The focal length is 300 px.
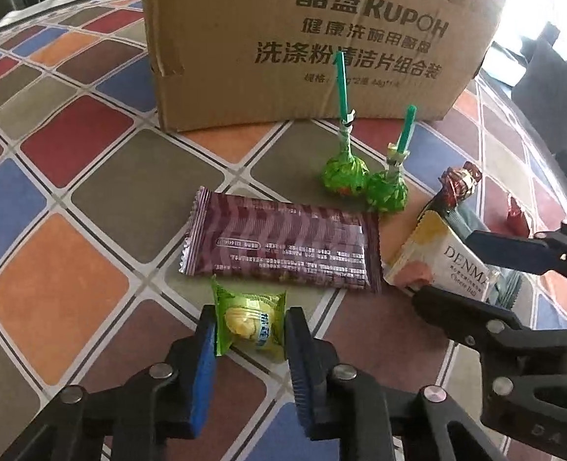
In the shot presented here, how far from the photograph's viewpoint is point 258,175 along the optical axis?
165 millimetres

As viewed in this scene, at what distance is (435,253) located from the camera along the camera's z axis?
0.442 ft

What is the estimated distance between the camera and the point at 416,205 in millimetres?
177

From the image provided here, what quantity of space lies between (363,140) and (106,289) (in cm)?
18.0

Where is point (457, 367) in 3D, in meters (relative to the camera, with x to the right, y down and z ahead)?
(0.096, 0.072, 0.132)

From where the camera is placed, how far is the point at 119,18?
0.251m

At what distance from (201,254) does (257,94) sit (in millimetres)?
94

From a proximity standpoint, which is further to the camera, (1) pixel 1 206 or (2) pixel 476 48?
(2) pixel 476 48

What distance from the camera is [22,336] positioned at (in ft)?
0.315

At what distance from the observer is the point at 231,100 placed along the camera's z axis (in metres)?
0.154

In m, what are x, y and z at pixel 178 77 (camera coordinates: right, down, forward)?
(-0.050, -0.076, 0.129)

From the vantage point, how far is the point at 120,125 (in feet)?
0.544

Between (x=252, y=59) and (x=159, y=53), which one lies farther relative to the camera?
(x=252, y=59)

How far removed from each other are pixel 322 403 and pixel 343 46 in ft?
0.532

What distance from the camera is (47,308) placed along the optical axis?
0.106 m

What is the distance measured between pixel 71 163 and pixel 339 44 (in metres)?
0.169

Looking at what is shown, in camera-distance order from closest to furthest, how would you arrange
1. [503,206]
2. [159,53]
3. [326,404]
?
[326,404]
[159,53]
[503,206]

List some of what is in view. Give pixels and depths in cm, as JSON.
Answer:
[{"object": "round bench", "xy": [60, 279], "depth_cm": 11.5}, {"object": "small candy", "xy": [251, 323], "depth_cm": 10.8}]
